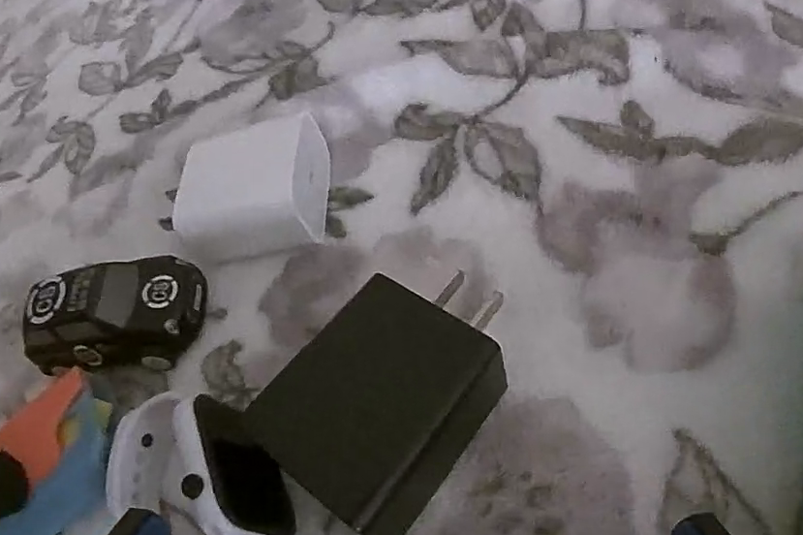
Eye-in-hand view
### What's the actual width across the black plug adapter at (x=380, y=406) in cm?
5 cm

### Estimate, in the real 3D scene, the distance from the white charger cube at (x=256, y=187) to the black plug adapter at (x=380, y=406).
A: 8 cm
B: 3 cm
C: 5 cm
A

### Please tell me whether the black plug adapter at (x=380, y=406) or the black toy car at (x=138, y=309) is farther from the camera.
A: the black plug adapter
B: the black toy car
B

